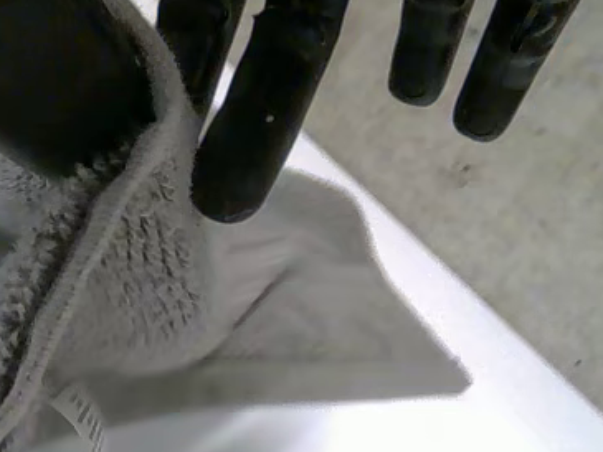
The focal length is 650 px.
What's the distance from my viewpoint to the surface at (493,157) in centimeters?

60.3

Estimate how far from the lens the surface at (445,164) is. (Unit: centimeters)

62.1

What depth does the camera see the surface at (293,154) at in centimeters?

60.5

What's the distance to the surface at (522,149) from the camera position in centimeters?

59.2

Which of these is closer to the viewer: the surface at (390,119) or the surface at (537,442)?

surface at (537,442)

